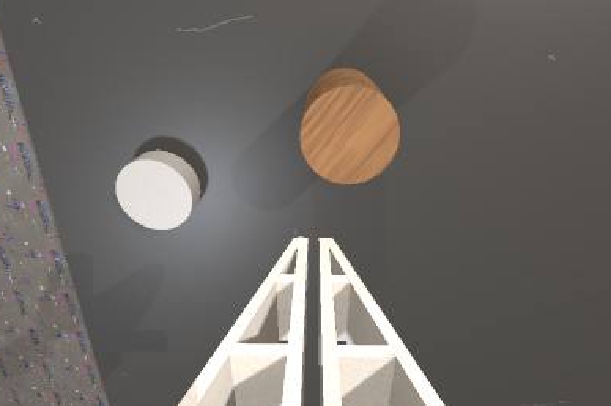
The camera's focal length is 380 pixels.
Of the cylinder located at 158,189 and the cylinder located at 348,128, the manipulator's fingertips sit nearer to the cylinder located at 348,128.
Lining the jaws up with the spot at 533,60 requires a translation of 5.4 in right and 1.5 in up.
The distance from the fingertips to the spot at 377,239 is 8.1 in.
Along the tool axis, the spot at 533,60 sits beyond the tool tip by 6.8 in.
